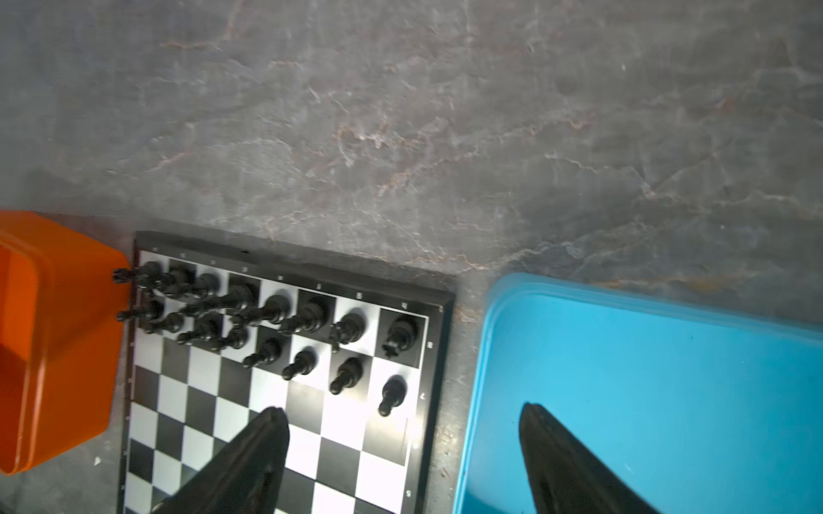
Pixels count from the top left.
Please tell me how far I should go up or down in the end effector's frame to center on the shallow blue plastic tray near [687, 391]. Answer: down: 45 mm
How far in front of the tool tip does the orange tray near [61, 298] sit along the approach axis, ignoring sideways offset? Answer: 131 mm
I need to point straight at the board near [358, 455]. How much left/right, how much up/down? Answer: left: 28 mm and down: 116 mm
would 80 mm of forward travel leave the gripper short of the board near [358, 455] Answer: no
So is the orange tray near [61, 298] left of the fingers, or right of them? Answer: left
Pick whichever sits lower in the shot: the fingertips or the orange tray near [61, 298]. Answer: the fingertips
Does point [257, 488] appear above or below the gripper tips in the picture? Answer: below
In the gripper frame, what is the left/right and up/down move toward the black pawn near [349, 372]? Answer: left: 32 mm and down: 61 mm
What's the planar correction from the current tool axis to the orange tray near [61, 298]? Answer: left: 269 mm and down: 44 mm
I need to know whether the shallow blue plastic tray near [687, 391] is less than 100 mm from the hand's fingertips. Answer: no
